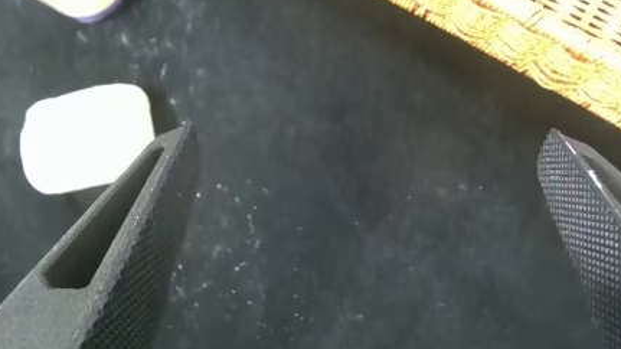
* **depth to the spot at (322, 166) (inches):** 11.5
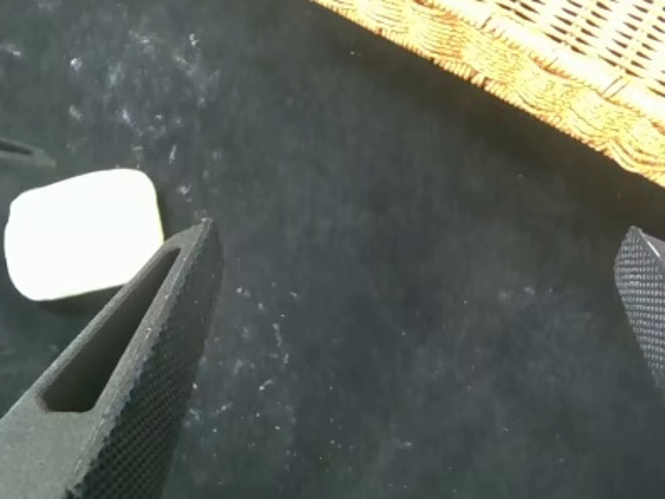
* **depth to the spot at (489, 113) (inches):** 10.9
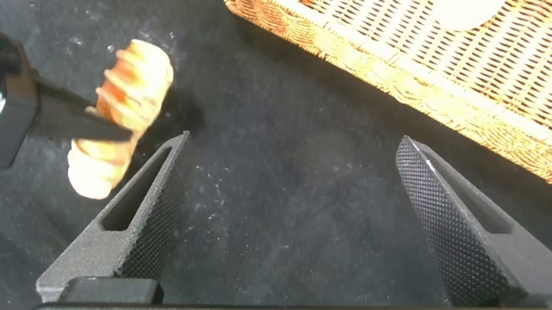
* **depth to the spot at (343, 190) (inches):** 10.4
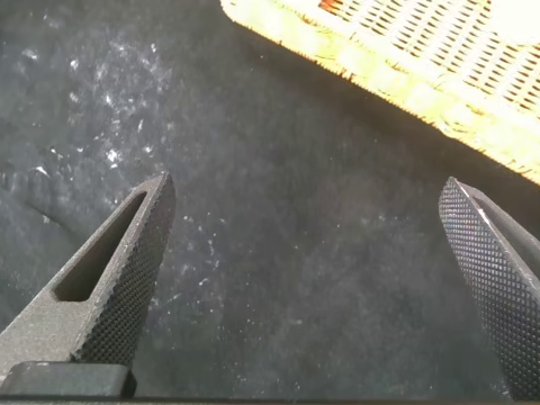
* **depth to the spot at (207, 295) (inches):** 11.2
